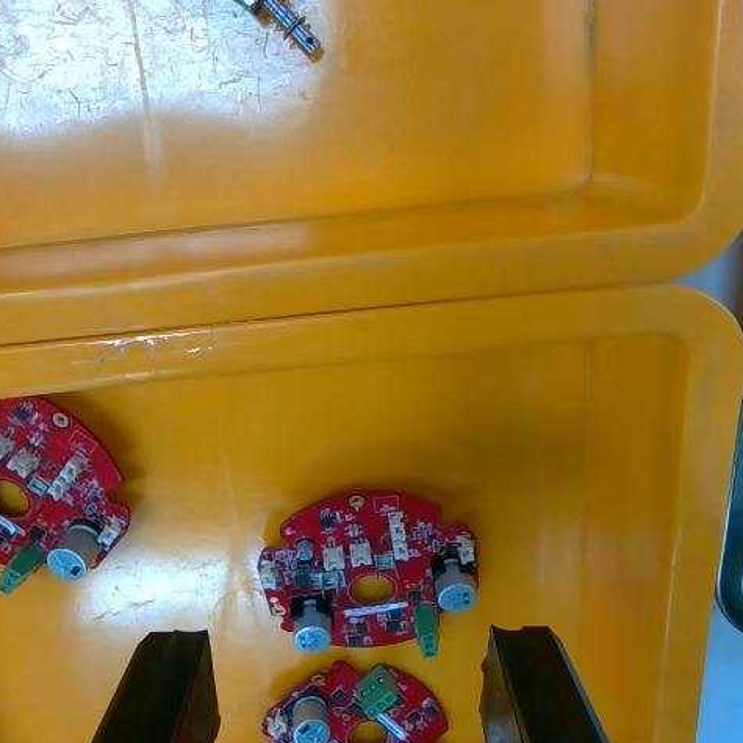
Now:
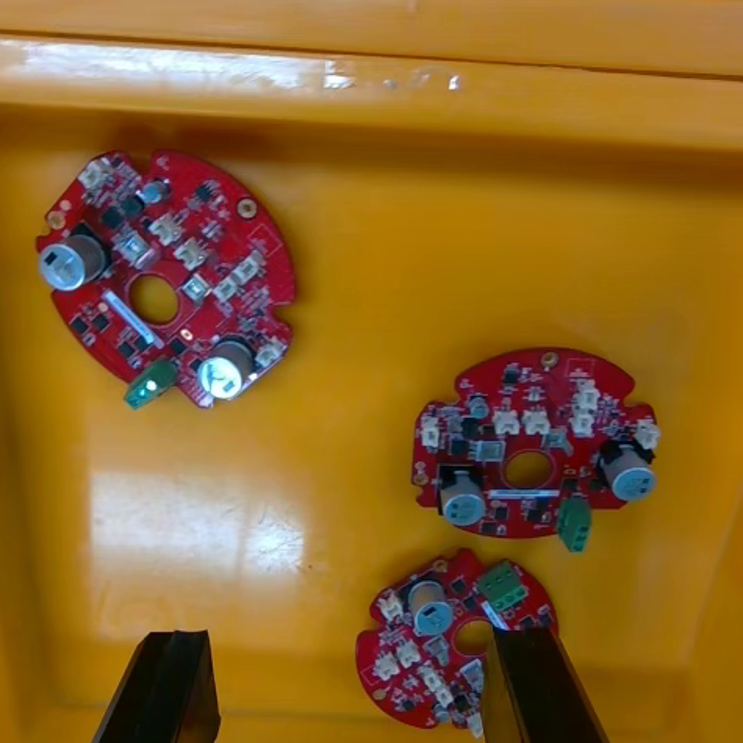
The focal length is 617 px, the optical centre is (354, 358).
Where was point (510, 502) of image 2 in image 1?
[367, 617]
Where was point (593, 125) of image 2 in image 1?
[274, 364]
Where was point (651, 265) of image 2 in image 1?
[439, 399]
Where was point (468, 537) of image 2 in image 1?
[340, 650]
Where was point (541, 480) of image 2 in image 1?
[387, 597]
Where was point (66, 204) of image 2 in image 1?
out of view
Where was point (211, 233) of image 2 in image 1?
[38, 442]
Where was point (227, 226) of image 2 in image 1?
[48, 435]
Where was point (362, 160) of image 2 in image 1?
hidden
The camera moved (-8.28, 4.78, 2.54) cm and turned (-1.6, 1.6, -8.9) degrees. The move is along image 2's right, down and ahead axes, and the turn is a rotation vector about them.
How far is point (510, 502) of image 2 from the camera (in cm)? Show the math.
In image 1: (367, 617)
Lens distortion: small
Without the rotation = (367, 617) rotated by (1.6, -1.6, 8.9) degrees = (311, 595)
Parallax in x = 311 - 510 = -199 px
Pixels from centre = 311 - 354 = -43 px
Depth = (focal length · move right - pixels from centre · move ahead) / parallax = (617 · (-8.28) - (-43) · 2.54) / (-199) = (-5108.76 - (-109.22)) / (-199) = -4999.54 / (-199) = 25.1 cm
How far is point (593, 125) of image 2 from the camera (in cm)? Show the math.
In image 1: (274, 364)
Lens distortion: small
Without the rotation = (274, 364) rotated by (1.6, -1.6, 8.9) degrees = (258, 333)
Parallax in x = 258 - 593 = -335 px
Pixels from centre = 258 - 354 = -96 px
Depth = (focal length · move right - pixels from centre · move ahead) / parallax = (617 · (-8.28) - (-96) · 2.54) / (-335) = (-5108.76 - (-243.84)) / (-335) = -4864.92 / (-335) = 14.5 cm
